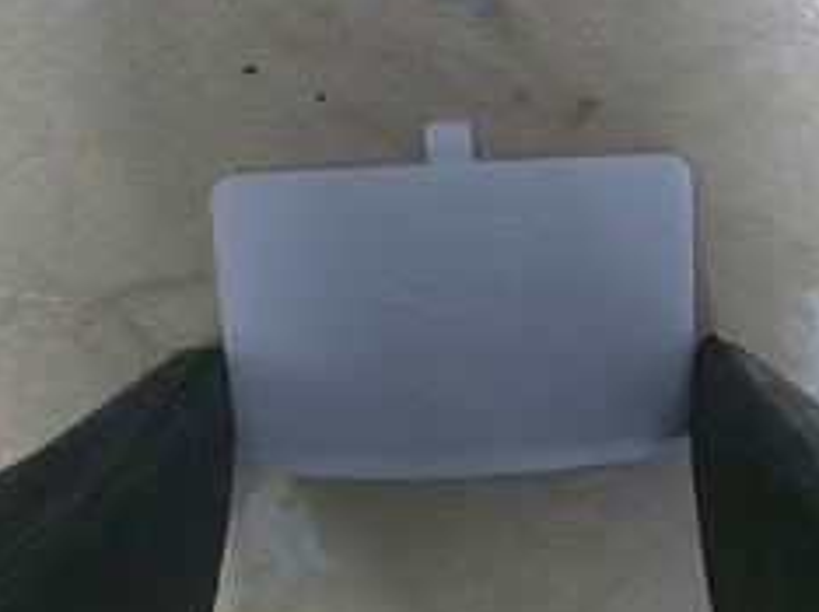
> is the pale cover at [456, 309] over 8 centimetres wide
No
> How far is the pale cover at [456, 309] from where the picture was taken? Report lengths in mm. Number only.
140
